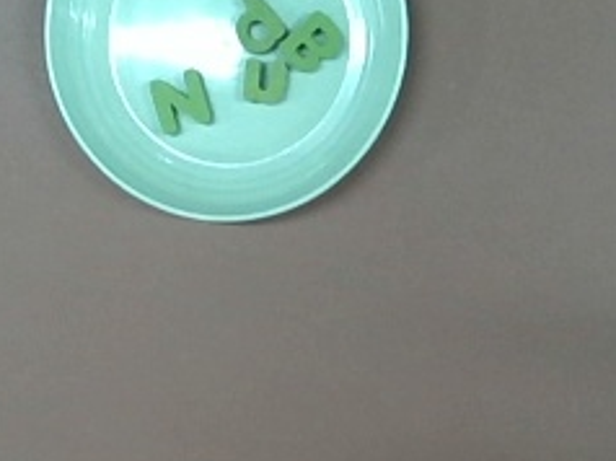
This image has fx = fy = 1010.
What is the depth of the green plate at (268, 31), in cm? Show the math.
True span ≈ 19.8 cm
Edge pixels: (47, 31), (407, 31)
Apparent span = 407 - 47 = 360 px
Distance = focal length · true span / apparent span = 1010 · 19.8 / 360 = 55.5 cm
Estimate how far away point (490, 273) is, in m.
0.583
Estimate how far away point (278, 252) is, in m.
0.590
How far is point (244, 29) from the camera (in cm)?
56.3
